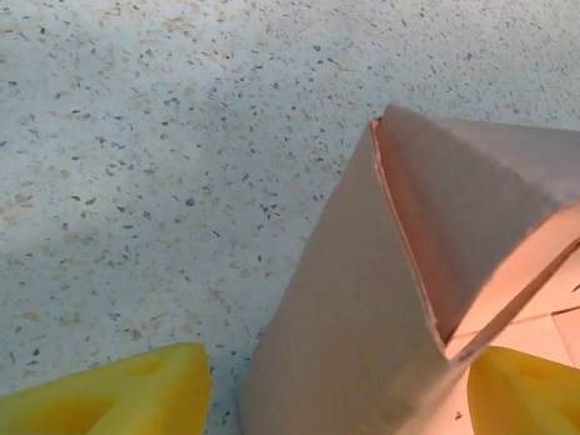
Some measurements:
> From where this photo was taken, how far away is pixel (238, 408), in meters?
0.151 meters.
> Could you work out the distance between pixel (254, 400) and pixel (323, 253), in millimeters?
59 millimeters.
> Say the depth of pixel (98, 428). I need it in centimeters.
6.5 centimeters.
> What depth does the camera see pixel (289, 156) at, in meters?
0.201 meters.
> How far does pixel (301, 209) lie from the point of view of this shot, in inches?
7.5 inches.
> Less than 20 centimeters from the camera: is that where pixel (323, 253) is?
Yes.
